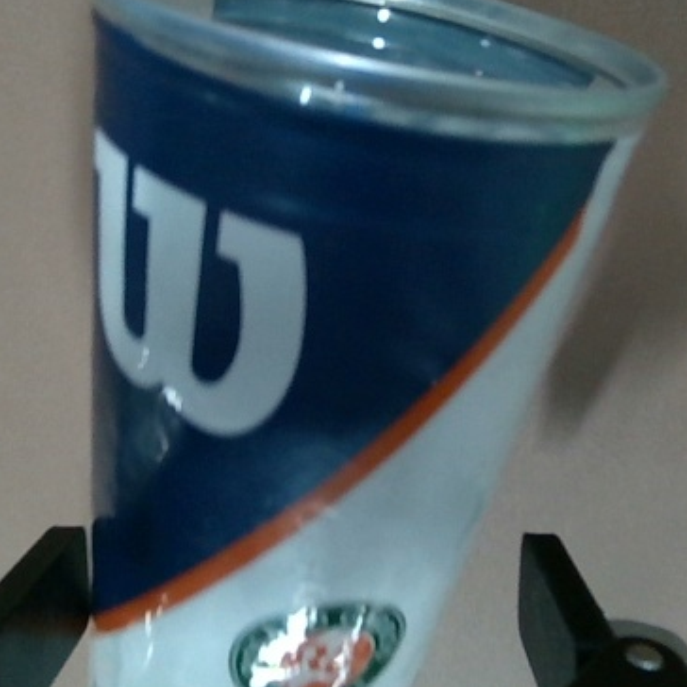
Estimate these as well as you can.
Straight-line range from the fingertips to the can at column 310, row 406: 83mm.
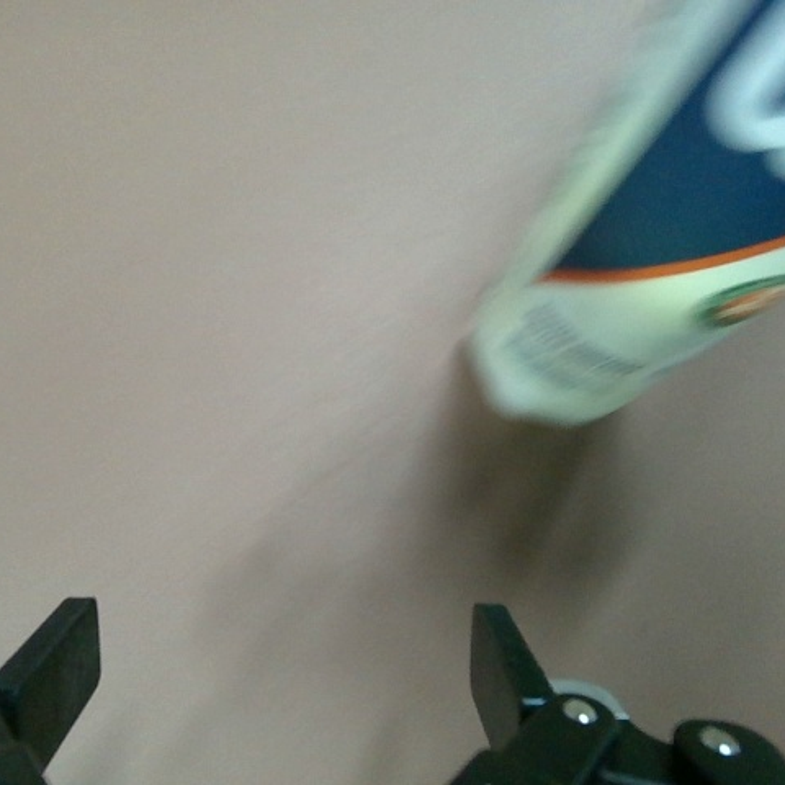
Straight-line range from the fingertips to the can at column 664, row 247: 142mm.
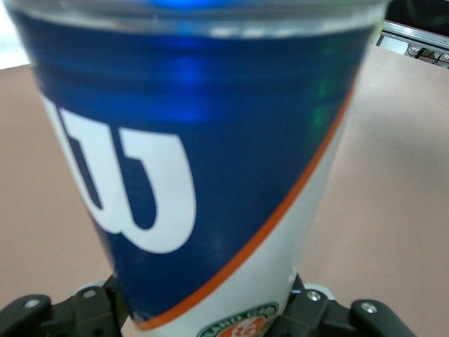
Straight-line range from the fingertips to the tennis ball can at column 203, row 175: 107mm.
